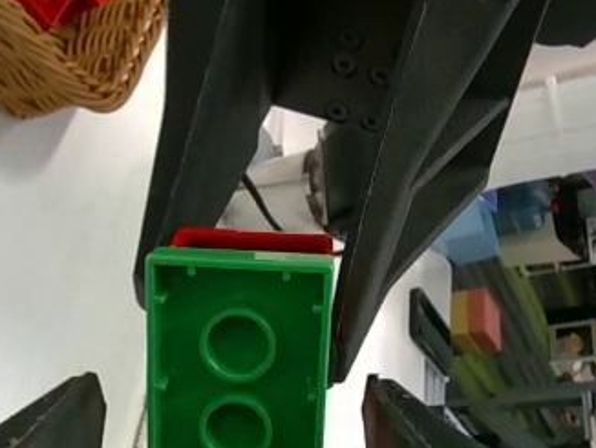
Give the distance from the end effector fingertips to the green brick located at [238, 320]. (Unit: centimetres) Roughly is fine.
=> Around 3 centimetres.
